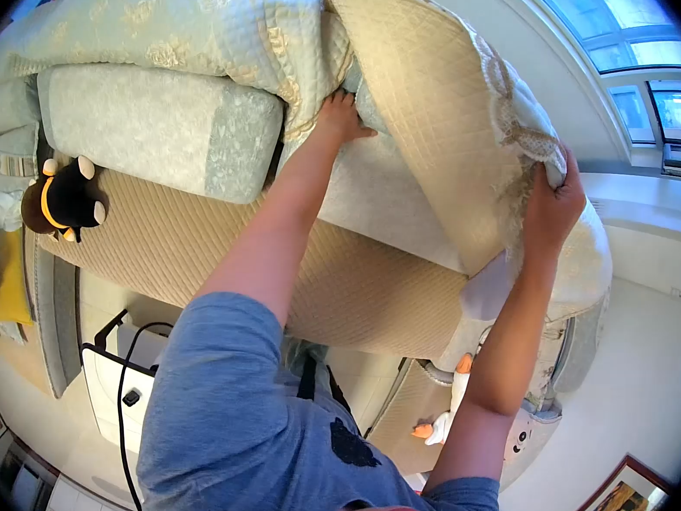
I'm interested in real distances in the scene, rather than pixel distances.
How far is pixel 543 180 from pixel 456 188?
0.188m

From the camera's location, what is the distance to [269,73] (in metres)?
0.421

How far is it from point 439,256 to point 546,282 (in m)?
0.668

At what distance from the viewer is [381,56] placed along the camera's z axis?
1.086 ft

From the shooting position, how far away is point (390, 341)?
1.000m

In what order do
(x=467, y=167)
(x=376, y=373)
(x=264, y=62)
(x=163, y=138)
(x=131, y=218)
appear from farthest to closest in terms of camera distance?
(x=376, y=373), (x=131, y=218), (x=163, y=138), (x=264, y=62), (x=467, y=167)

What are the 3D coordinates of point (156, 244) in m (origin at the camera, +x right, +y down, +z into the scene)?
(-0.602, -0.038, 0.720)

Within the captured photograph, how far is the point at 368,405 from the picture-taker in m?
1.639

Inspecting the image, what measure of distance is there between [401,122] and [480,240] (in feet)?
0.842

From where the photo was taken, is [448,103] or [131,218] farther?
[131,218]

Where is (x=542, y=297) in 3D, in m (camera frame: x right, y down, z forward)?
(0.224, 0.046, 0.229)

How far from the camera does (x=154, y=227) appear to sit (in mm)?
705

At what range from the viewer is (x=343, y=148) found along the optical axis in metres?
0.572

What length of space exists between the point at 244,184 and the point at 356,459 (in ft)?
2.053

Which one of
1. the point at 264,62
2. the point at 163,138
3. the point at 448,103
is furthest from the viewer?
the point at 163,138

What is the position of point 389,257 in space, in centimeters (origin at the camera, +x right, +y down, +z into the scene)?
(17.3, 0.6, 93.7)

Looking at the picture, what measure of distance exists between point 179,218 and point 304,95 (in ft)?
1.818

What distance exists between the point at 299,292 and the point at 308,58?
67.9 centimetres

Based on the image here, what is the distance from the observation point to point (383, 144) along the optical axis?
1.839 ft

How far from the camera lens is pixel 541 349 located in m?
1.039

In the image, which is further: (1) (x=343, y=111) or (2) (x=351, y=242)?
(2) (x=351, y=242)

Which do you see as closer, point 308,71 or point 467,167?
point 467,167

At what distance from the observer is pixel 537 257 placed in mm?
223
